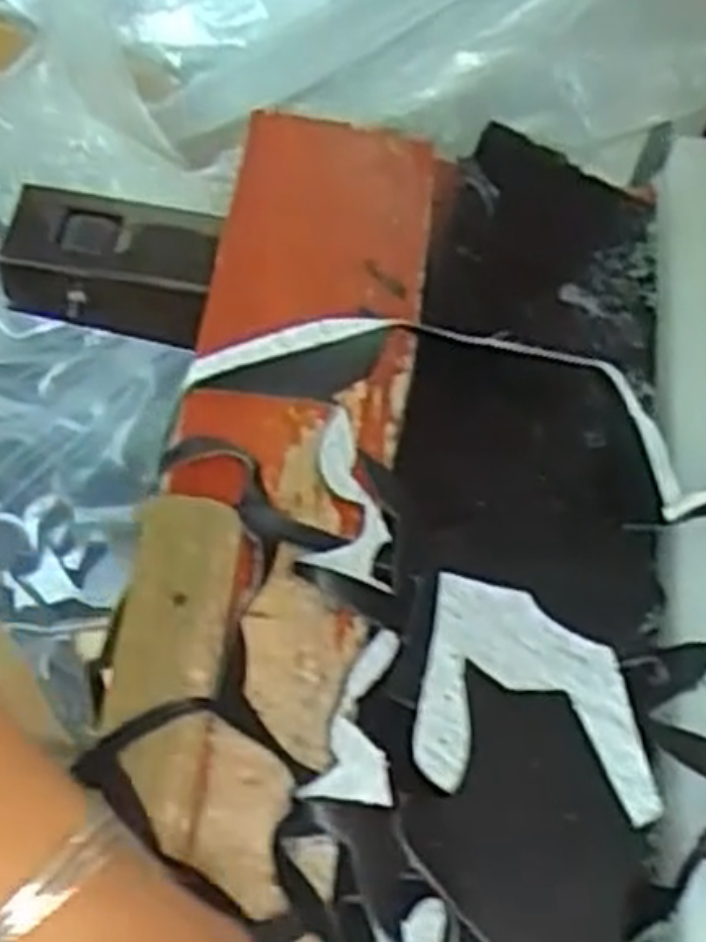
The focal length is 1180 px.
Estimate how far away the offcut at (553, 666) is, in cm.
52.3
